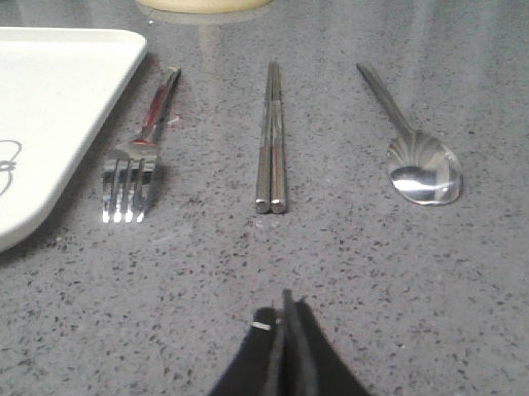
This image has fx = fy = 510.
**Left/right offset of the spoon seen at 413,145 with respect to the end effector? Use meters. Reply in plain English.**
For the fingers to line up with the spoon seen at 413,145, the hand should shift 0.072 m to the right.

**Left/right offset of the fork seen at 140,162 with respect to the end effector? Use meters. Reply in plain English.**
For the fingers to line up with the fork seen at 140,162, the hand should shift 0.069 m to the left.

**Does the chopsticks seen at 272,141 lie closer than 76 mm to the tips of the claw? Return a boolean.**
false

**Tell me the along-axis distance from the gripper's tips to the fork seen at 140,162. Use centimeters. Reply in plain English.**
Depth-wise, along the approach, the fork seen at 140,162 lies in front of the fingers by 13.7 cm.

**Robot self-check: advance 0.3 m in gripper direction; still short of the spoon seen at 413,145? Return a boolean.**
false

